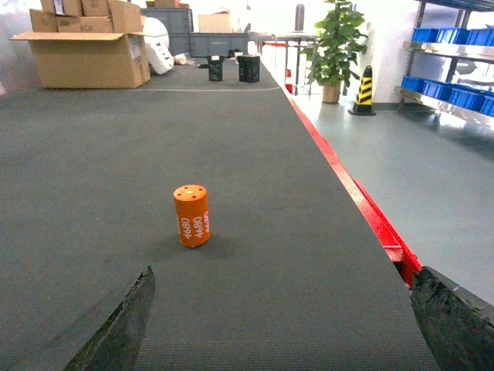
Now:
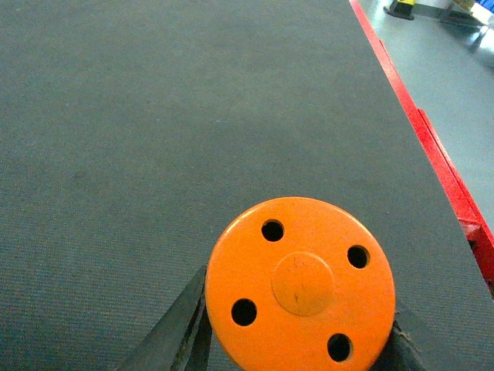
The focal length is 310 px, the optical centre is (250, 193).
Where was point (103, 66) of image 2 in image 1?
[120, 191]
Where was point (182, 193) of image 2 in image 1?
[179, 260]
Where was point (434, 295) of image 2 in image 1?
[363, 297]
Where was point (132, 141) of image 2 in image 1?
[142, 234]
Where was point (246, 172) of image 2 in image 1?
[223, 240]
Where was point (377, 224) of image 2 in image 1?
[320, 259]
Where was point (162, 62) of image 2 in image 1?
[160, 181]
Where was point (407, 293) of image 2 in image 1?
[344, 298]
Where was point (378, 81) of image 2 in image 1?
[321, 166]
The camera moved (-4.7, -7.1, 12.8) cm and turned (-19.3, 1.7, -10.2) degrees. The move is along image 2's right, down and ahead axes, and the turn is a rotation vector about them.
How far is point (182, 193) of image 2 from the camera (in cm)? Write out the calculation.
Same point in image 1: (179, 260)
Lens distortion: small
Corrected for the turn = (179, 260) rotated by (19.3, -1.7, 10.2) degrees = (168, 141)
Shift in y = 141 - 193 = -52 px
Pixels from centre = 141 - 193 = -52 px
Depth = (focal length * move down - pixels from centre * move ahead) / shift = (310 * (-7.1) - (-52) * 12.8) / (-52) = (-2201 - (-665.6)) / (-52) = -1535.4 / (-52) = 29.5 cm
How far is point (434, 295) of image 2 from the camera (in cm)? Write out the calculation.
Same point in image 1: (363, 297)
Lens distortion: small
Corrected for the turn = (363, 297) rotated by (19.3, -1.7, 10.2) degrees = (336, 205)
Shift in x = 336 - 434 = -98 px
Pixels from centre = 336 - 250 = 86 px
Depth = (focal length * move right - pixels from centre * move ahead) / shift = (310 * (-4.7) - 86 * 12.8) / (-98) = (-1457 - 1100.8) / (-98) = -2557.8 / (-98) = 26.1 cm
